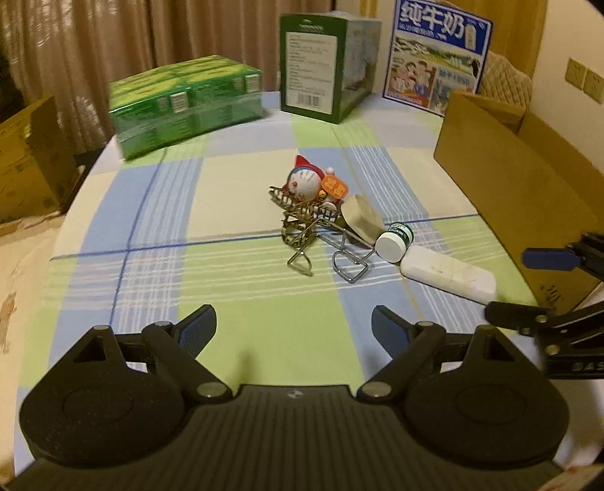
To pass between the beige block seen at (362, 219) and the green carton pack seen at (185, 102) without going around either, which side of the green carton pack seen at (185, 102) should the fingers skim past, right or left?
Right
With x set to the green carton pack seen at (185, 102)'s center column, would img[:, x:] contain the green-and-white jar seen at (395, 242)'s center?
Yes
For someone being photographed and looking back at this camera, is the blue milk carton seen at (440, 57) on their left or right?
Left
